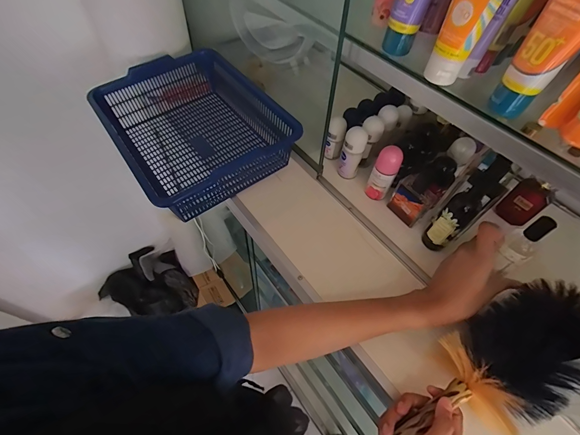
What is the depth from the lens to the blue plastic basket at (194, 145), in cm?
56.2
